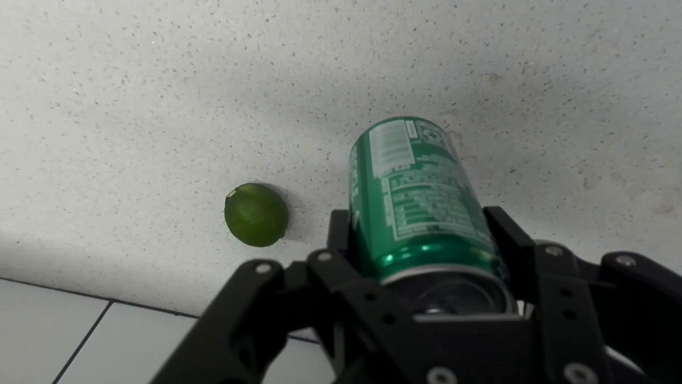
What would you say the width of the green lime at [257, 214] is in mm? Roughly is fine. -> 61 mm
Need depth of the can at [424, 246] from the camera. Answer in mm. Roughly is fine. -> 123 mm
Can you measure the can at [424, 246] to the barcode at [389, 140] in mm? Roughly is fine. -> 64 mm
